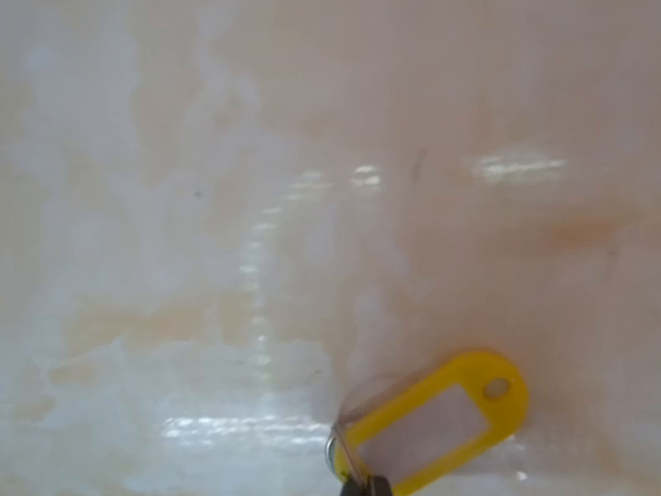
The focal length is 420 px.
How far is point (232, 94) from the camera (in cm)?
8.7
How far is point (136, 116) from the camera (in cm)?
9.0
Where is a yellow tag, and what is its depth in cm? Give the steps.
Pixel: (466, 402)
Endpoints: (415, 383), (466, 462)
Apparent size = √((466 − 415)² + (462 − 383)²) = 94 px
Real size ≈ 2.3 cm
Depth = focal length × real size / apparent size = 420 × 2.3 / 94 = 10.3 cm
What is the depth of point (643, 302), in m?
0.086
